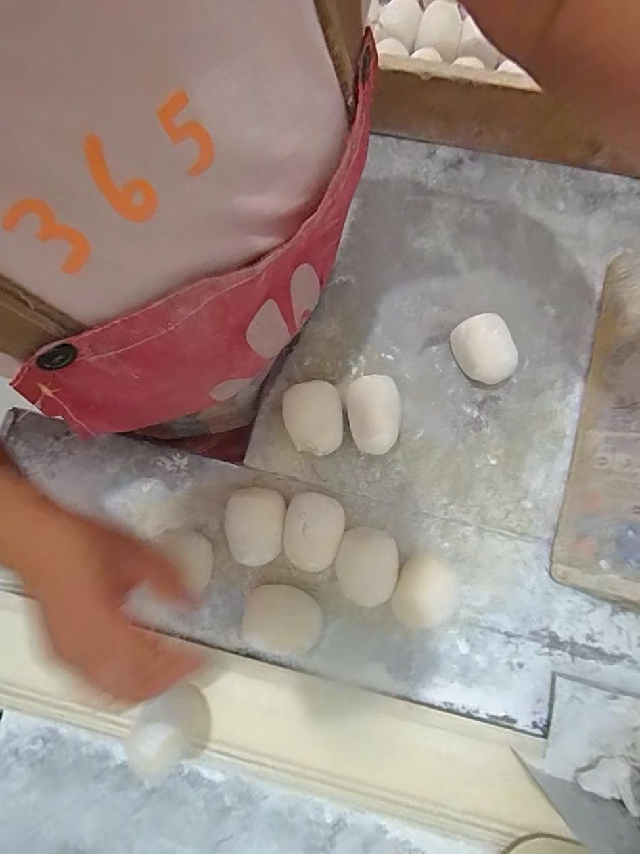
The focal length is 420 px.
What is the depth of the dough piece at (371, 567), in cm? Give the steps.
Edge pixels: (367, 527), (367, 608)
Physical size ≈ 7.0 cm
Apparent size = 608 − 527 = 81 px
Distance from the camera = focal length × physical size ÷ apparent size = 420 × 7.0 ÷ 81 = 36.3 cm
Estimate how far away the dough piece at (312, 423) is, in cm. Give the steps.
Edge pixels: (316, 380), (316, 456)
Physical size ≈ 7.1 cm
Apparent size = 456 − 380 = 76 px
Distance from the camera = focal length × physical size ÷ apparent size = 420 × 7.1 ÷ 76 = 39.2 cm
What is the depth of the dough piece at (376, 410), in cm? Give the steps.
Edge pixels: (373, 374), (373, 455)
Physical size ≈ 7.5 cm
Apparent size = 455 − 374 = 81 px
Distance from the camera = focal length × physical size ÷ apparent size = 420 × 7.5 ÷ 81 = 38.9 cm
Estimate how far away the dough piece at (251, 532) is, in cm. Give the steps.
Edge pixels: (255, 487), (255, 567)
Physical size ≈ 7.0 cm
Apparent size = 567 − 487 = 80 px
Distance from the camera = focal length × physical size ÷ apparent size = 420 × 7.0 ÷ 80 = 36.8 cm
